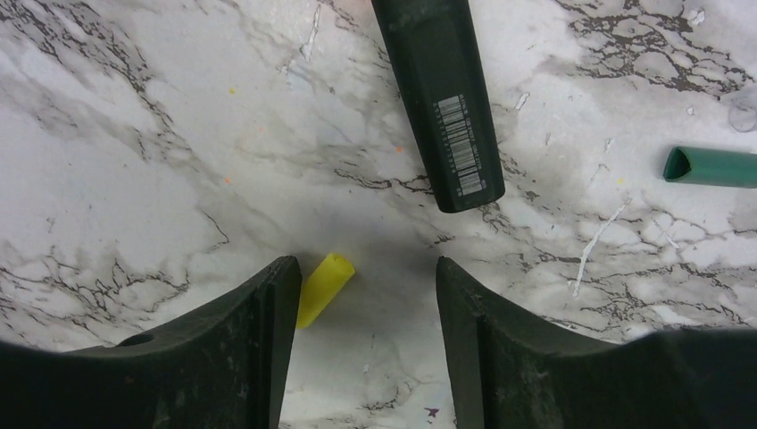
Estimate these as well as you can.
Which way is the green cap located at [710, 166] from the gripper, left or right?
Right.
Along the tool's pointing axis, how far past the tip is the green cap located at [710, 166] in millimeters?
15 millimetres.
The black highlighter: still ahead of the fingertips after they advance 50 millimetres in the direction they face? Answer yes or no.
No.
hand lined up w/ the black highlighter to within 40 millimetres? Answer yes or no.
No.
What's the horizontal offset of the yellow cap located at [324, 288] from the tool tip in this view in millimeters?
Left: 17 millimetres.
